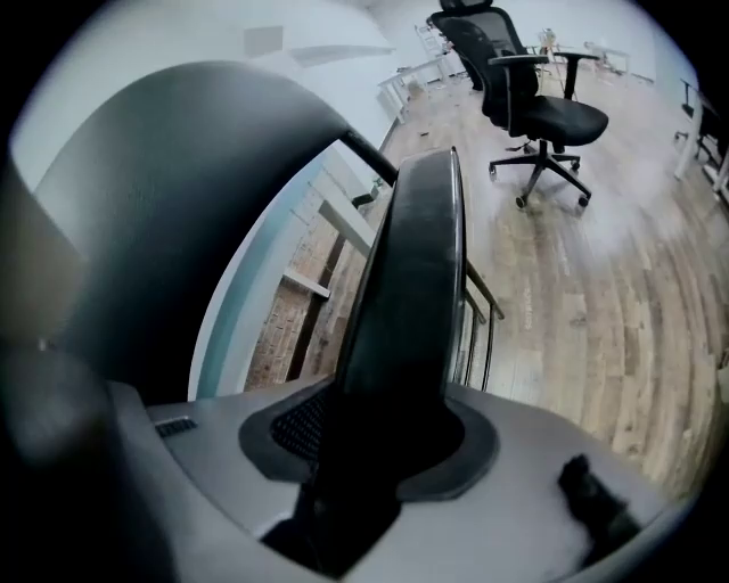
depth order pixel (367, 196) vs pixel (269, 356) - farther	pixel (367, 196)
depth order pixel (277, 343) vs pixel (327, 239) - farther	pixel (327, 239)
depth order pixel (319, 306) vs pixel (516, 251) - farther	pixel (319, 306)
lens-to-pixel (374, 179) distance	1.4 metres
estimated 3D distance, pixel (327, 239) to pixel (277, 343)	1.0 metres
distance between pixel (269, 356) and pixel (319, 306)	0.6 metres
